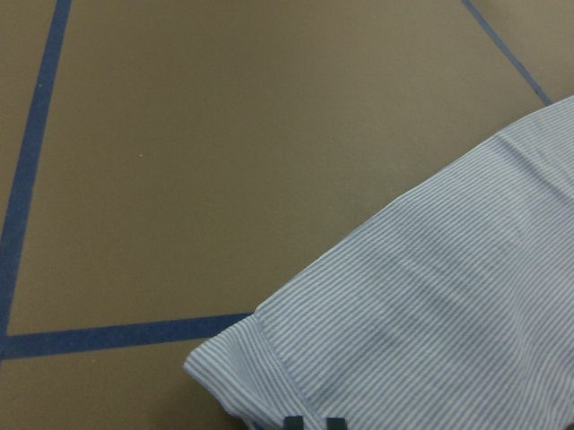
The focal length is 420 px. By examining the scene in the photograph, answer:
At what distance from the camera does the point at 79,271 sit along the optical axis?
0.19 metres

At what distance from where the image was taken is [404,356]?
19.5 cm

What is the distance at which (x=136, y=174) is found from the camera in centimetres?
23.0

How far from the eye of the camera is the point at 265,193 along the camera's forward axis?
0.790ft

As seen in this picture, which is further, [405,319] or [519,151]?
[519,151]

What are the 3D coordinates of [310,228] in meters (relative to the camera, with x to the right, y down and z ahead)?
(0.013, 0.006, 0.232)

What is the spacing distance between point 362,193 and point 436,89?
14.8cm

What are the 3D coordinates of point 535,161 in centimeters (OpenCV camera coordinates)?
(18.4, -4.1, 30.9)

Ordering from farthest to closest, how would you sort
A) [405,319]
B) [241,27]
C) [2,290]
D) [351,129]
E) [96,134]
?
[241,27] > [351,129] > [96,134] > [405,319] > [2,290]

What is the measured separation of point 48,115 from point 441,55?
325 mm

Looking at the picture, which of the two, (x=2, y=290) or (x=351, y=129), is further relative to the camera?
(x=351, y=129)

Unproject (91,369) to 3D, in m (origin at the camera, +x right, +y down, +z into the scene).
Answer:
(-0.079, 0.061, 0.168)

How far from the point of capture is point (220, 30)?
0.33 meters

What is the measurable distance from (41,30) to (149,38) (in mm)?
70

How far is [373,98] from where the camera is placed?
31.8 cm

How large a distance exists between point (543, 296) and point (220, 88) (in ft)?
0.79

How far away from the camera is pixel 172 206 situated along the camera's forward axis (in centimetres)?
22.2

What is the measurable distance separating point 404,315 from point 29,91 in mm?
249

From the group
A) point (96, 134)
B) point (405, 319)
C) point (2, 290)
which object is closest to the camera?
point (2, 290)

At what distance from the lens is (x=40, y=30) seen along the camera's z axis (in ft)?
0.93

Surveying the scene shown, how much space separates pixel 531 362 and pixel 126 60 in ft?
0.99

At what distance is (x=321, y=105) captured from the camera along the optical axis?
0.30 metres

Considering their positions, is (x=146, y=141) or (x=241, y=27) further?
(x=241, y=27)
